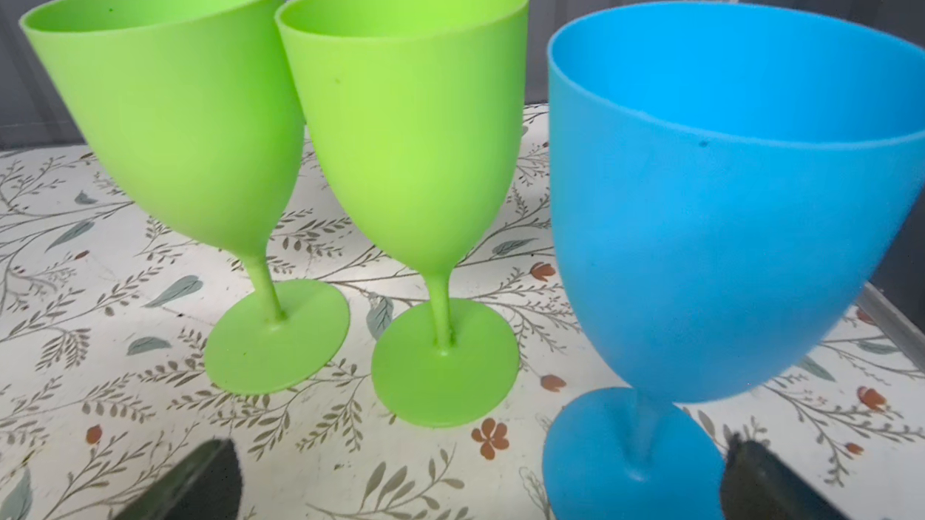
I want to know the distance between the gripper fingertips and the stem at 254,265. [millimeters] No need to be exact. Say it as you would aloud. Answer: one hundred eighty-three millimetres
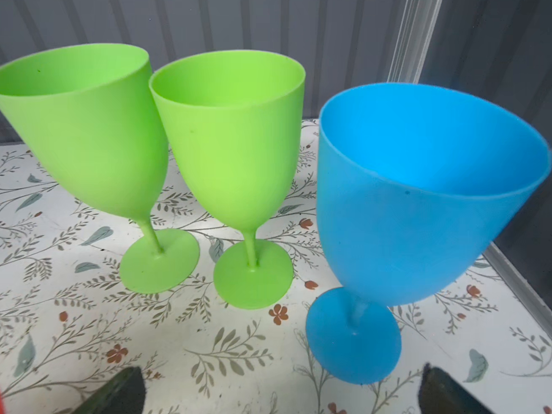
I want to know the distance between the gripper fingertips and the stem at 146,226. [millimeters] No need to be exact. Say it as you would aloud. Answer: one hundred ninety-four millimetres
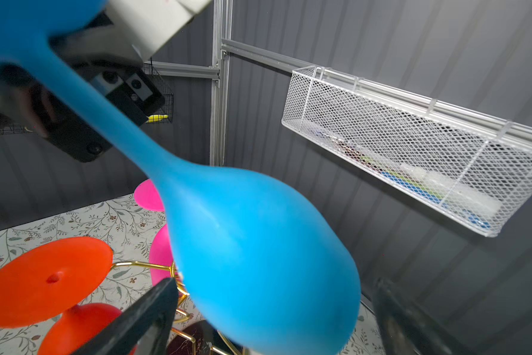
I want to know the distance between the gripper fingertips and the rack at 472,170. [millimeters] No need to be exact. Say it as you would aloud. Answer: two hundred ninety-seven millimetres
